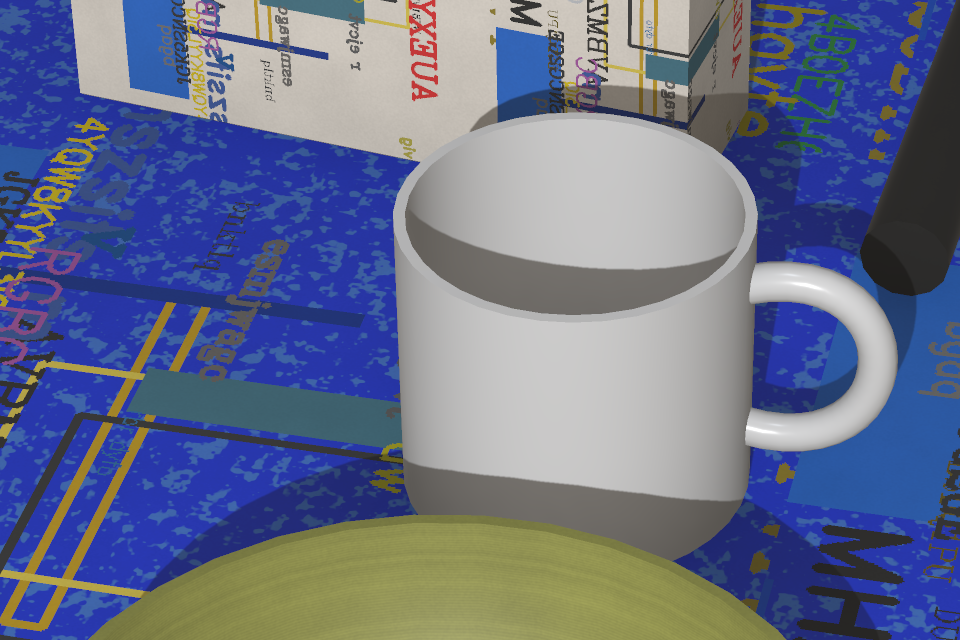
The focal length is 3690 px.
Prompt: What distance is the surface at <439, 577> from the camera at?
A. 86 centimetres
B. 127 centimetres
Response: A.

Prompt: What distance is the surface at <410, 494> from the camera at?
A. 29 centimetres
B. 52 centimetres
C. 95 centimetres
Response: C.

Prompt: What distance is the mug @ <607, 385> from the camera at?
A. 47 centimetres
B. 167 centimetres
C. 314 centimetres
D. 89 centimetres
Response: D.

